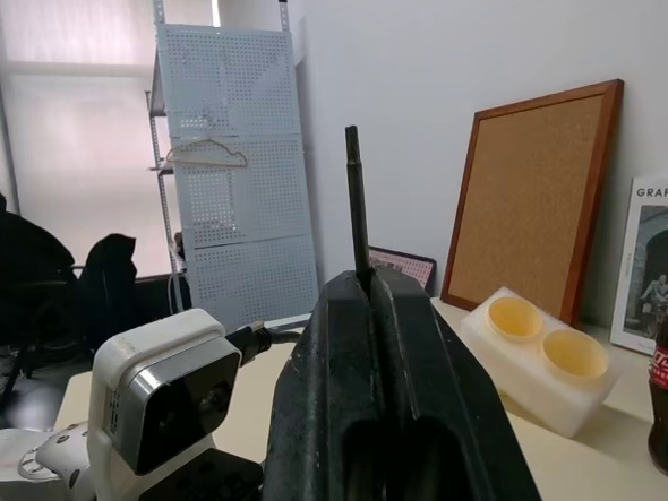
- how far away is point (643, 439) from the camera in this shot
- The camera is 16.7 in from point (643, 439).
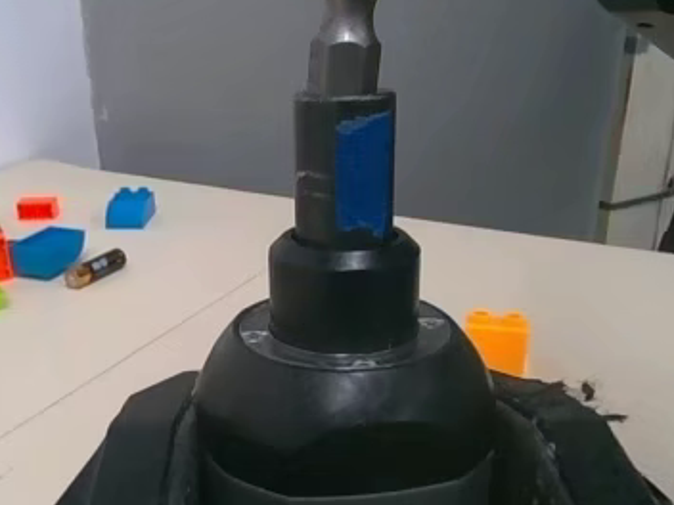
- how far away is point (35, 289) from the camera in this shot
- The camera is 19.6 in from point (35, 289).
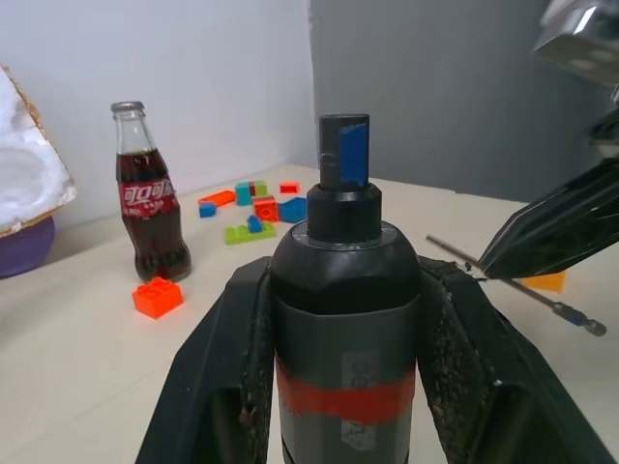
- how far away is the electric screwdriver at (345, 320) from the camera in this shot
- The camera is 3.0 in from the electric screwdriver at (345, 320).
